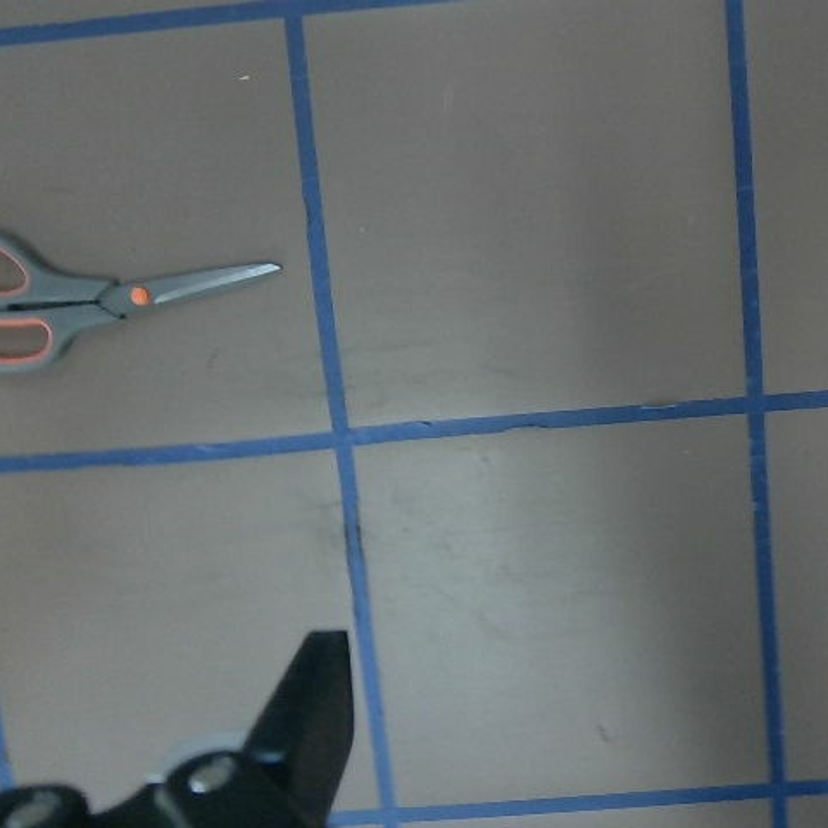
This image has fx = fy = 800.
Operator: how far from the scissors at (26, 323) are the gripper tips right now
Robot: Approximately 42.1cm.
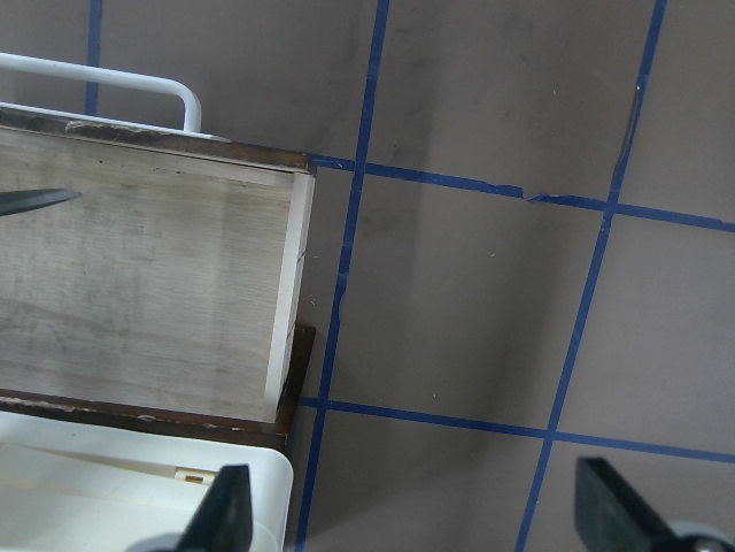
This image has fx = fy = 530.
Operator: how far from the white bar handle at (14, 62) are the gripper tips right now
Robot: Approximately 34.4cm.
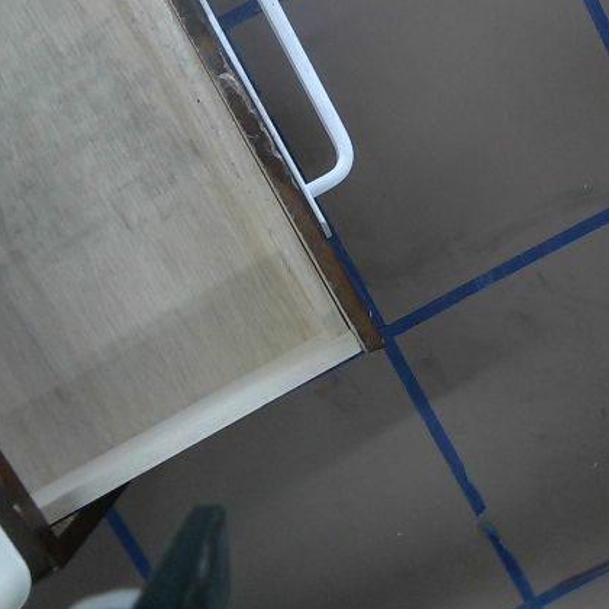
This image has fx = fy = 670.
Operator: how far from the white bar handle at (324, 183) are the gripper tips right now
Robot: Approximately 19.5cm.
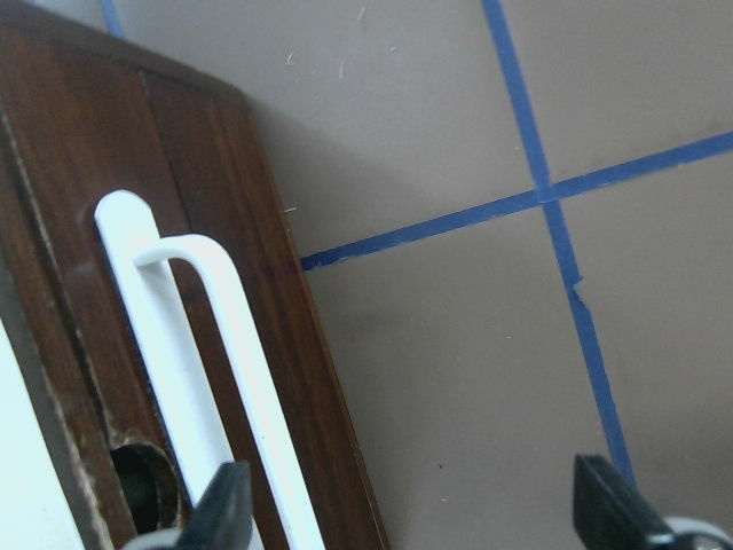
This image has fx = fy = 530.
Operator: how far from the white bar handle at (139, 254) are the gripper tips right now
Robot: Approximately 11.7cm.
